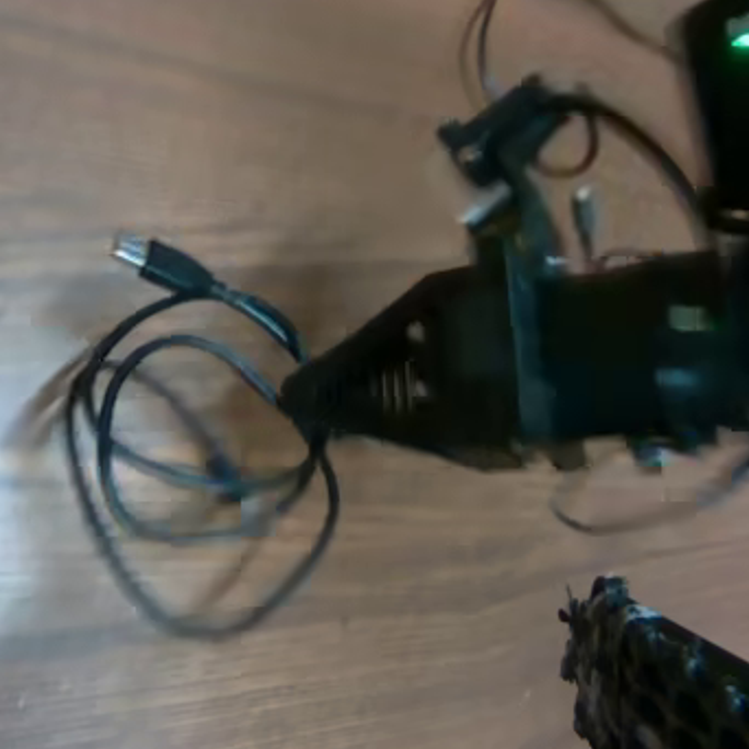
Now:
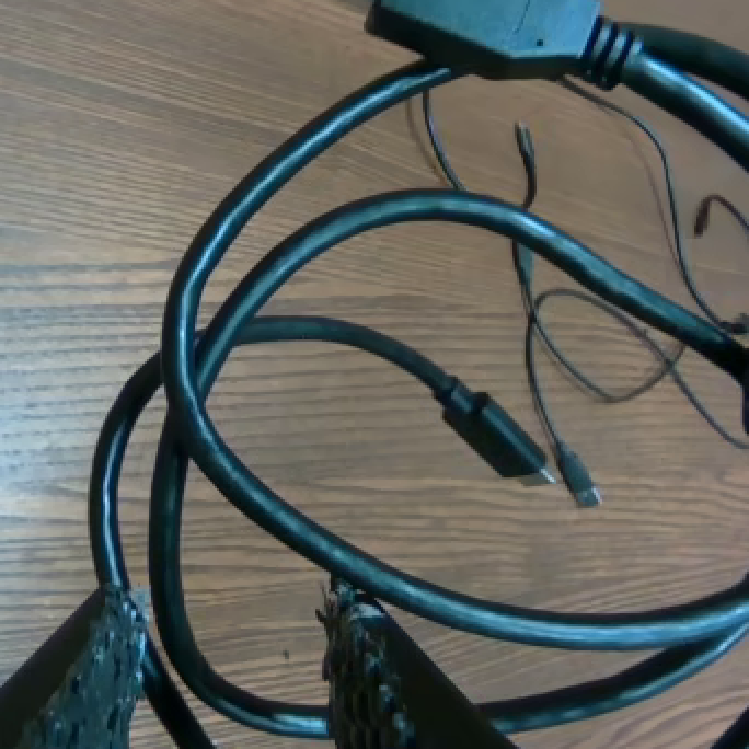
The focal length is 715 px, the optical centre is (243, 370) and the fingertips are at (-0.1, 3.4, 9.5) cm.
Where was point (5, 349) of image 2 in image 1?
[59, 316]
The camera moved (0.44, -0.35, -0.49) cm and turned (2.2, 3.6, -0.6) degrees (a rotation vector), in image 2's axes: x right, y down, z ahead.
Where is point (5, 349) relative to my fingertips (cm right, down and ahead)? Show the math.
Same point in image 1: (59, 316)
Lens distortion: small
Without the rotation = (59, 316) rotated by (-2.2, -3.6, 0.6) degrees = (11, 341)
Shift in y = 341 - 349 = -8 px, too small to triangulate
Depth by eye ~ 31.6 cm
Right of the camera = (x - centre x) * depth / focal length = (5 - 243) * 31.6 / 715 = -10.5 cm
Down from the camera = (y - centre y) * depth / focal length = (349 - 370) * 31.6 / 715 = -0.9 cm
From the fingertips = (right, down, depth) - fingertips = (-10.5, -0.9, 31.6) - (-0.1, 3.4, 9.5) = (-10.4, -4.3, 22.1) cm
Would the fingertips close on that exact spot? no
